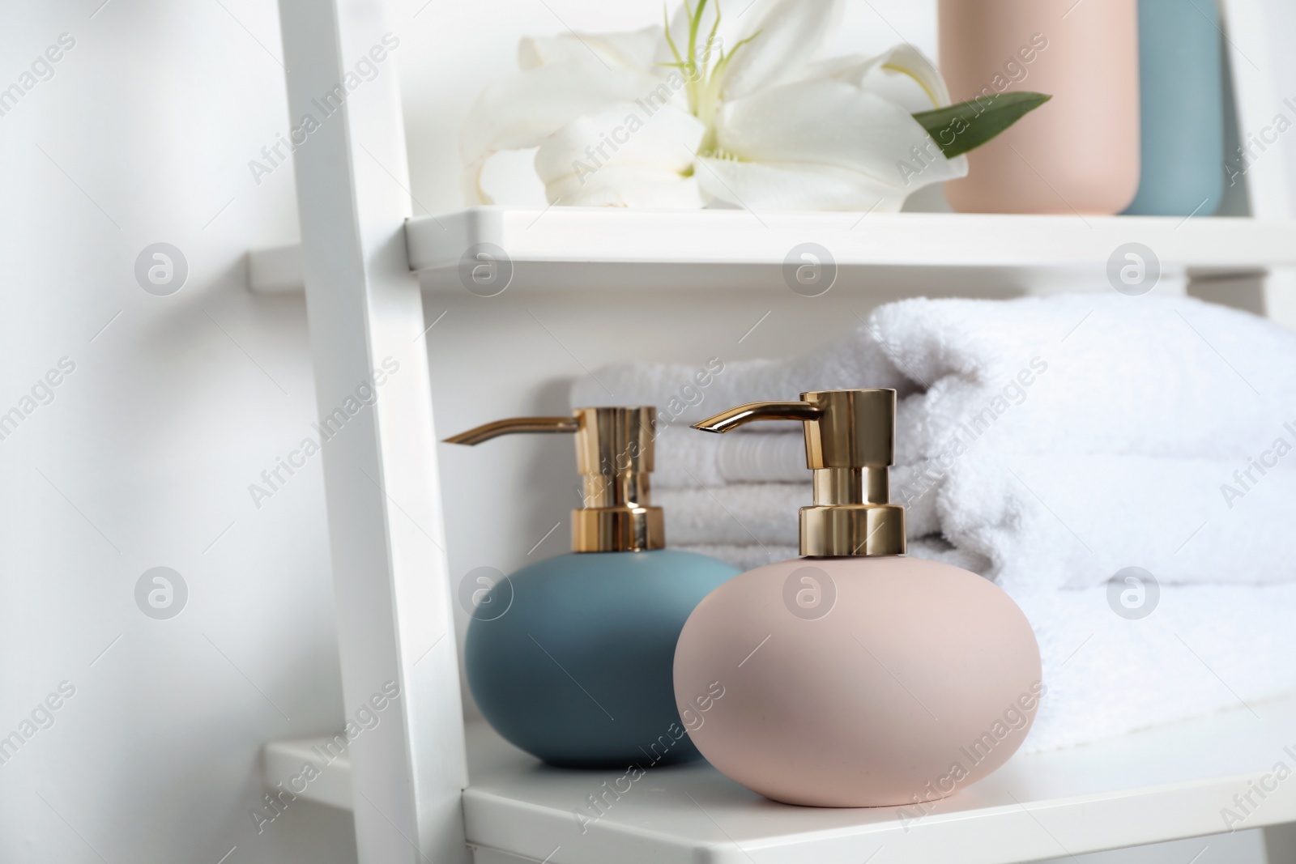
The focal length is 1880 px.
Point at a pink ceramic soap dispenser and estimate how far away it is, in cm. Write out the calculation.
Pixel: (854, 643)
Edges: (807, 394), (885, 802)
Size in pixels = √((885 - 807)² + (802 - 394)²) = 415 px
True size ≈ 13.2 cm
Depth = focal length × true size / size in pixels = 1880 × 13.2 / 415 = 59.8 cm
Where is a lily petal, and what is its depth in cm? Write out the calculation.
Pixel: (823, 149)
Edges: (717, 146), (965, 159)
Size in pixels = √((965 - 717)² + (159 - 146)²) = 248 px
True size ≈ 9.3 cm
Depth = focal length × true size / size in pixels = 1880 × 9.3 / 248 = 70.5 cm
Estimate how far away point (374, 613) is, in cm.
65.3
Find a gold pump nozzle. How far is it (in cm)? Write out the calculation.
Pixel: (602, 473)
Edges: (547, 419), (664, 546)
Size in pixels = √((664 - 547)² + (546 - 419)²) = 173 px
True size ≈ 6.4 cm
Depth = focal length × true size / size in pixels = 1880 × 6.4 / 173 = 69.5 cm
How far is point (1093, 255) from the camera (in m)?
0.735
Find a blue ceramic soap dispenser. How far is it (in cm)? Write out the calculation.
Pixel: (593, 611)
Edges: (577, 764), (613, 410)
Size in pixels = √((613 - 577)² + (764 - 410)²) = 356 px
True size ≈ 12.9 cm
Depth = focal length × true size / size in pixels = 1880 × 12.9 / 356 = 68.1 cm
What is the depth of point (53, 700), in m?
0.713
